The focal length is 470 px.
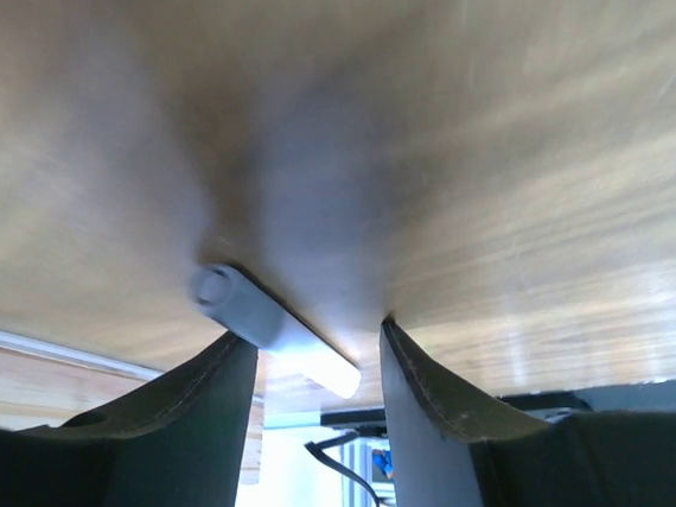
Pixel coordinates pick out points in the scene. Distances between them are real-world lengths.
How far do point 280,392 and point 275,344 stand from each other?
0.16 meters

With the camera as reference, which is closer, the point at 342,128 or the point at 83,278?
the point at 342,128

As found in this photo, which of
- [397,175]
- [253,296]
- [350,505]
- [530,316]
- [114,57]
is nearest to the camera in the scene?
[114,57]

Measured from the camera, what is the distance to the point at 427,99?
2.40 inches

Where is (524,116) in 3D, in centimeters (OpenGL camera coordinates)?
(2.5, 1.9, -6.4)

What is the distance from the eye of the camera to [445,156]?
71mm

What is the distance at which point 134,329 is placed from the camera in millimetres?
157

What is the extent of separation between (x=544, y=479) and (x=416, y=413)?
0.139ft

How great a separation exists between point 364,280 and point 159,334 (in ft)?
0.28

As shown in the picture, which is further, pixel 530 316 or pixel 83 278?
pixel 530 316

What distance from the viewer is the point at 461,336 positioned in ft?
0.53

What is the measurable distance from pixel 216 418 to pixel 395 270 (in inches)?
2.05

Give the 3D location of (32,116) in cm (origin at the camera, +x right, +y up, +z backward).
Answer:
(-4.2, 1.9, -6.5)

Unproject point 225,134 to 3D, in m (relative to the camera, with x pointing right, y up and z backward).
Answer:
(-0.016, 0.017, -0.068)

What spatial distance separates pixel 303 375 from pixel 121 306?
0.374ft

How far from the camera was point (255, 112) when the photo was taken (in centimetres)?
6.4

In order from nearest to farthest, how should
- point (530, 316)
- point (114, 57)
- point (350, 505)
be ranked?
1. point (114, 57)
2. point (530, 316)
3. point (350, 505)

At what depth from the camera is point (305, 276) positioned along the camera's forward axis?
0.373 feet

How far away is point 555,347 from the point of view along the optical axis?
17.2 centimetres

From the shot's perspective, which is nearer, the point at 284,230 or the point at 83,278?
the point at 284,230

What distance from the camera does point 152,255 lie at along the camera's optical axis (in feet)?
0.34

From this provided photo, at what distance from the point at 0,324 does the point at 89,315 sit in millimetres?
37

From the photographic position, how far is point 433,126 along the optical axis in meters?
0.07
